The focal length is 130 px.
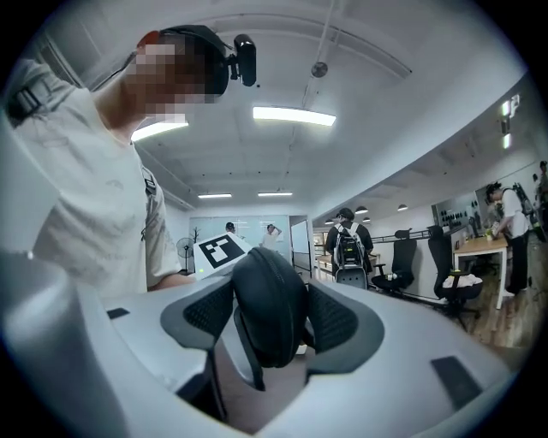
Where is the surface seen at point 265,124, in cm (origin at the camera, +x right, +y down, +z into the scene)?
(-15.9, -206.1, 255.2)

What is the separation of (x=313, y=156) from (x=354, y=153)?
130.2 cm

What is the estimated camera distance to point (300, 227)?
358.5cm

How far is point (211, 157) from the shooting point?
3532 mm

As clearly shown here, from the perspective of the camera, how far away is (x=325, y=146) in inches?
127.10

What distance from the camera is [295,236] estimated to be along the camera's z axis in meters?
3.969

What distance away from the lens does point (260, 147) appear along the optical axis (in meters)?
3.327

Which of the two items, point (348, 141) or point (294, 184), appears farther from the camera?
point (294, 184)

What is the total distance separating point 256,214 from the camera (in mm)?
5519

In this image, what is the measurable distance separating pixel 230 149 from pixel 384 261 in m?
4.475

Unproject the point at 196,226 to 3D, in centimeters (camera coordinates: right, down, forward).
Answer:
(-329.7, 45.7, 516.1)

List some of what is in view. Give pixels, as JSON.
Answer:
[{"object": "case", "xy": [270, 295]}]

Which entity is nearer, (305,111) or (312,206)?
(305,111)

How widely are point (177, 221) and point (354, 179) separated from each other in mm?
6468

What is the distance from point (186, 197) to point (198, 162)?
2.190 m

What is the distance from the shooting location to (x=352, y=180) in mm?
2923

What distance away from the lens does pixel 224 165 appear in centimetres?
398.9
